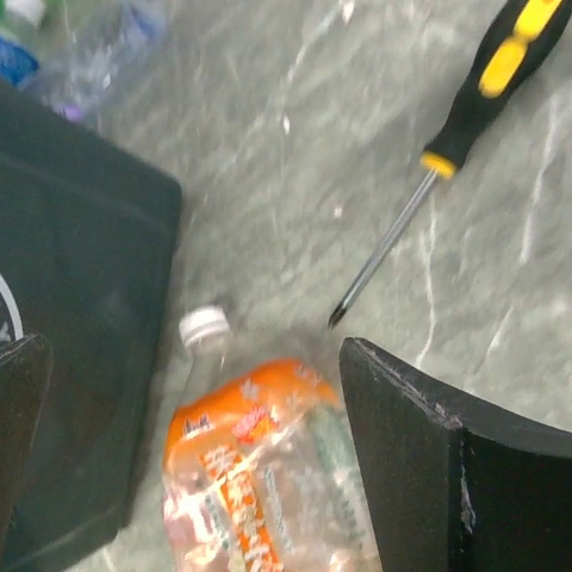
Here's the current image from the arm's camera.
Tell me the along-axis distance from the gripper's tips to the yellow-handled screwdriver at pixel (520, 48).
around 15.2 cm

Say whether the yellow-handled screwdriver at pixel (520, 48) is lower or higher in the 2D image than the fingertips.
higher

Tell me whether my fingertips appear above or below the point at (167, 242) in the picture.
below

